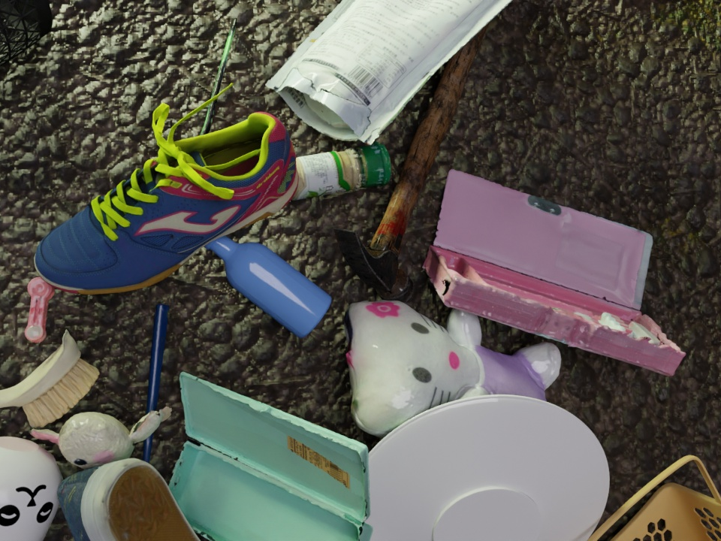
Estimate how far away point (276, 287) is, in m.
0.597
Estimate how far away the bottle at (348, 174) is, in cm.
64.6
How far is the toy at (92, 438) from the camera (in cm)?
56.6
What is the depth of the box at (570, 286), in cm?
66.6
